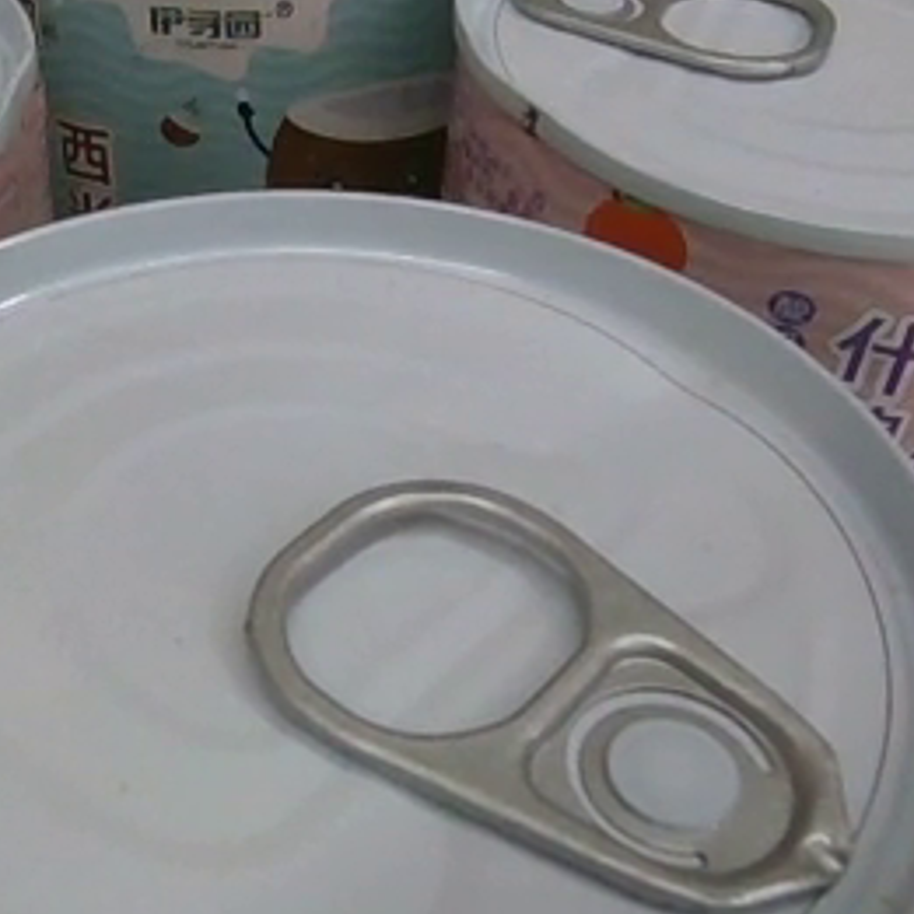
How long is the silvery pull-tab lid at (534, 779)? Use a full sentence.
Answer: The longest side of the silvery pull-tab lid at (534, 779) is approximately 3.3 cm.
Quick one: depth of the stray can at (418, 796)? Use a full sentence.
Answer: Judging by eye, the stray can at (418, 796) is 6.8 cm from the camera.
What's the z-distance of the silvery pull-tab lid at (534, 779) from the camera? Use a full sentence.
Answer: Seen from the camera, the silvery pull-tab lid at (534, 779) lies at a depth of 6.8 cm.
